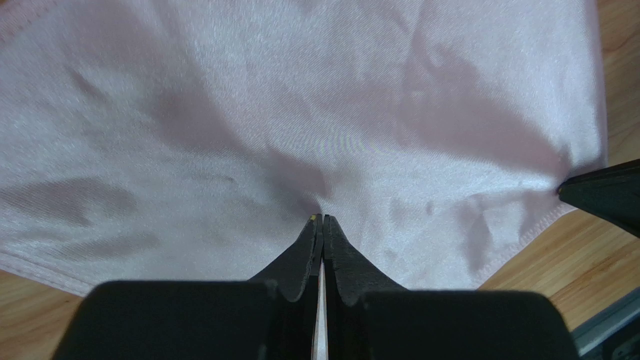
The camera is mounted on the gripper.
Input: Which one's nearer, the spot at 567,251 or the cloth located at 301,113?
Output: The cloth located at 301,113
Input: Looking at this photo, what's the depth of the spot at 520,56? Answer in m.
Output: 0.16 meters
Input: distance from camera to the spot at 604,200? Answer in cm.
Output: 18 centimeters
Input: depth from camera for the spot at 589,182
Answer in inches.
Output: 7 inches
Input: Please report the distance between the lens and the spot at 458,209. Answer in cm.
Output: 19 centimeters
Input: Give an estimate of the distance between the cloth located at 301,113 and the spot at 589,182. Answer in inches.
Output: 7 inches
